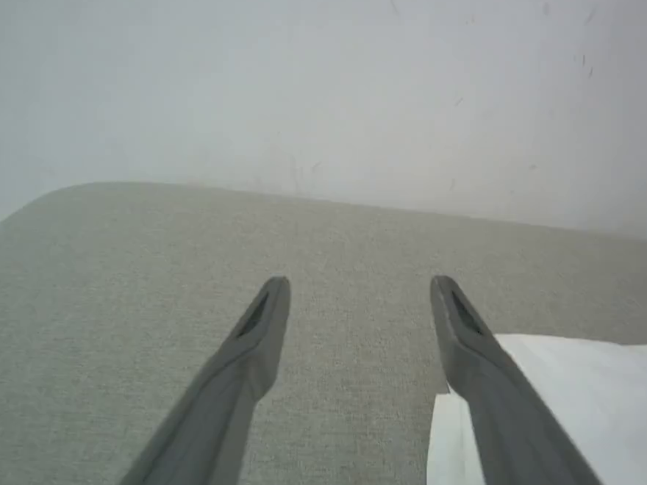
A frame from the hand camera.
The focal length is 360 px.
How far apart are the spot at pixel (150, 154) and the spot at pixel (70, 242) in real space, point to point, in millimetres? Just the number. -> 276
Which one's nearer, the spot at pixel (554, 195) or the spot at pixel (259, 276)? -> spot at pixel (259, 276)
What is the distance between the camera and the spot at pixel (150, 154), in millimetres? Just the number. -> 603
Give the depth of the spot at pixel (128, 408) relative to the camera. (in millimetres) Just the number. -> 228
